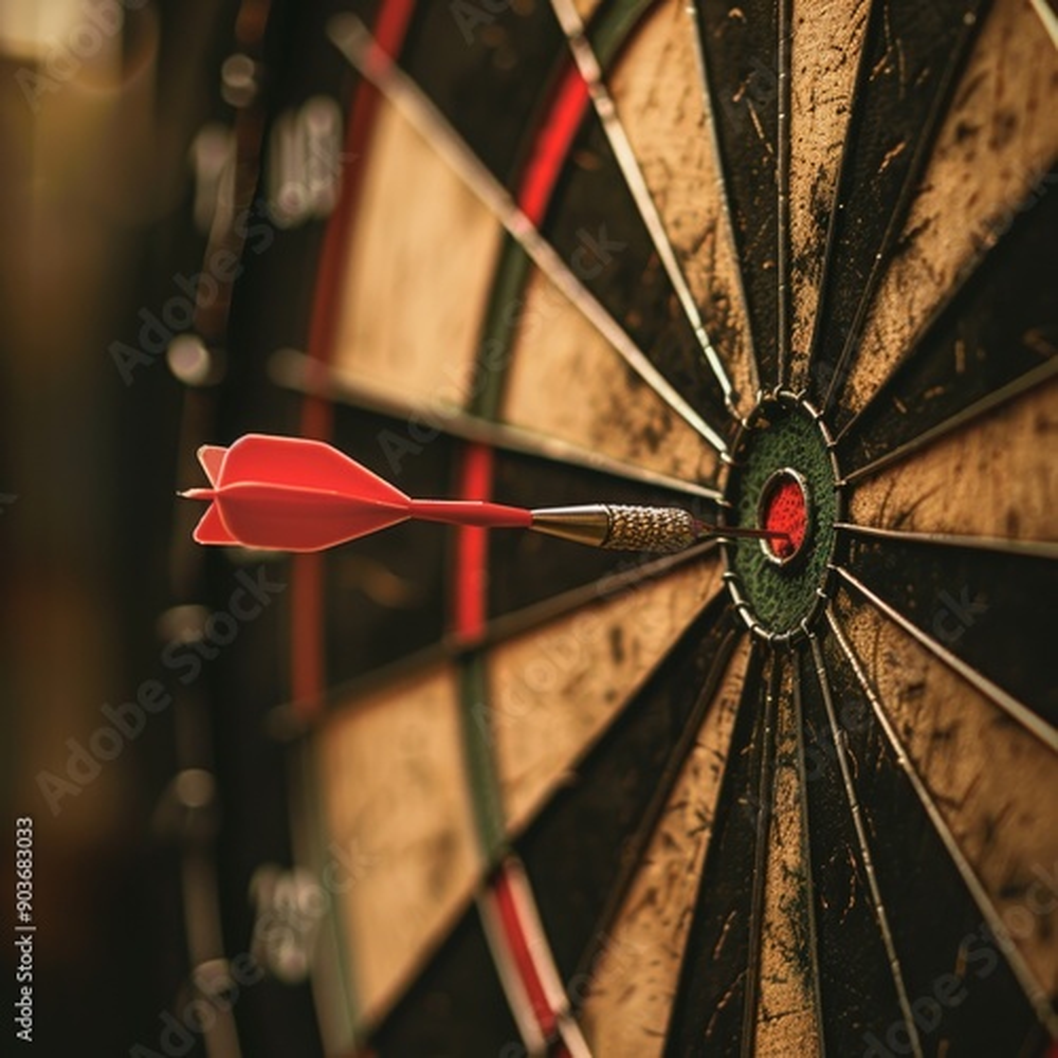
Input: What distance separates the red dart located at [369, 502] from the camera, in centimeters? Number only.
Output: 30.9
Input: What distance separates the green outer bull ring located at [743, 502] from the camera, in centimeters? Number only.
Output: 33.1
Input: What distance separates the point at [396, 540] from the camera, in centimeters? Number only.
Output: 40.9
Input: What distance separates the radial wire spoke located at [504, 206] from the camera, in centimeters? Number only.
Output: 38.1
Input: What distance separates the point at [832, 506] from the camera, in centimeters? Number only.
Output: 31.5
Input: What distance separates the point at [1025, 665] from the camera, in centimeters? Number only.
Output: 28.9
